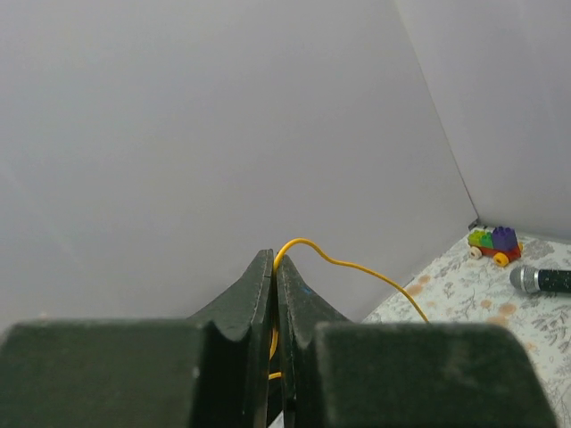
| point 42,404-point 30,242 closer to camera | point 42,404 |
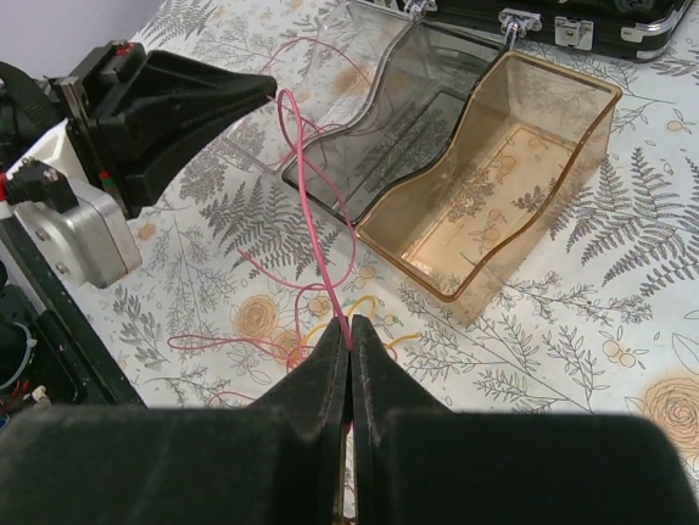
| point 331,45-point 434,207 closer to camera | point 434,207 |
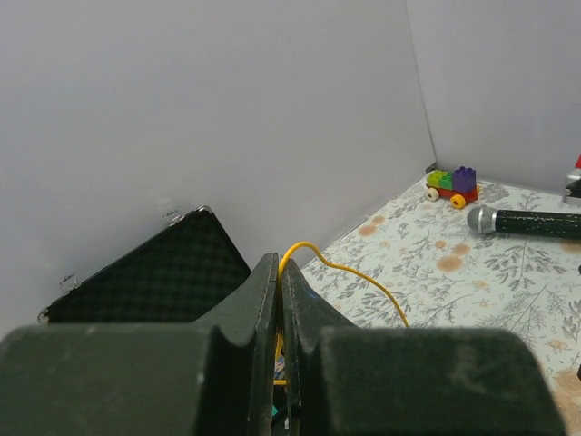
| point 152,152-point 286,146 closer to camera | point 152,152 |
